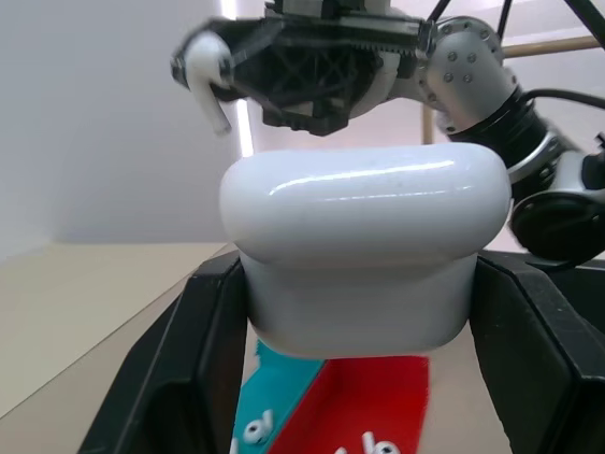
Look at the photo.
Query: closer to camera: the case at [365, 240] or the spot at pixel [428, 419]?
(A) the spot at pixel [428, 419]
(B) the case at [365, 240]
Result: B
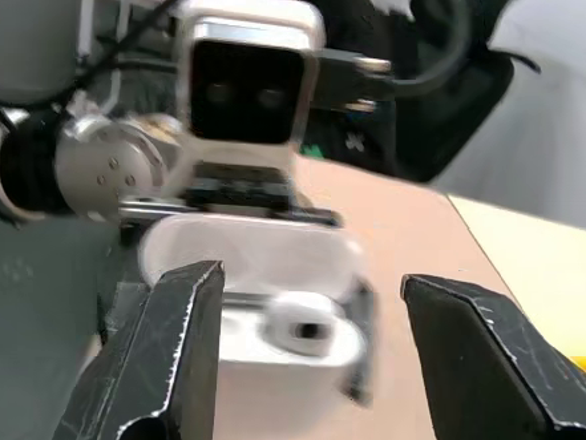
Query: closer to camera: the earbud at [296, 322] or the spot at pixel [360, 99]?
(A) the spot at pixel [360, 99]
(B) the earbud at [296, 322]
Result: B
